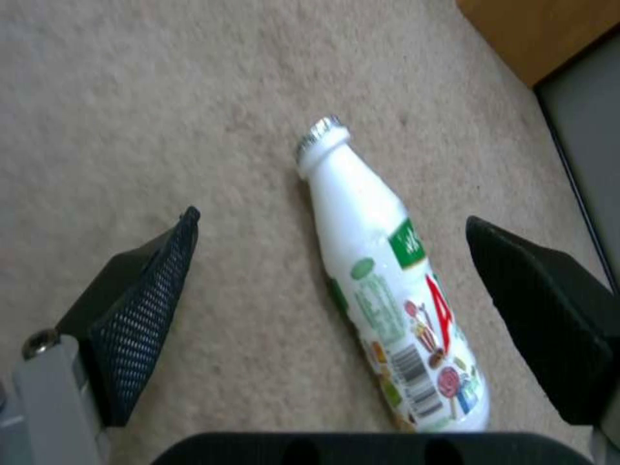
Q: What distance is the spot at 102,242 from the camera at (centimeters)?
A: approximately 13 cm
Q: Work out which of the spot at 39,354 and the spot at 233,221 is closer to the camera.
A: the spot at 39,354
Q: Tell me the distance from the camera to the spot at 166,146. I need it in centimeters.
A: approximately 16 cm
